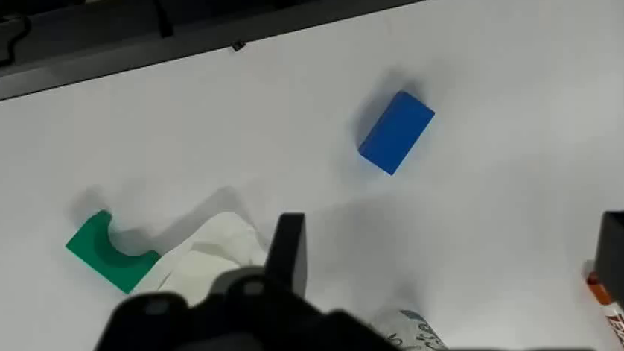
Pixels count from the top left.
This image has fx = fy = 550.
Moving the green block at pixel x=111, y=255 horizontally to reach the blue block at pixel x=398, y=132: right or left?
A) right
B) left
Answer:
A
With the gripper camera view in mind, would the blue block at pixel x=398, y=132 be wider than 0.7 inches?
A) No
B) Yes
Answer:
B
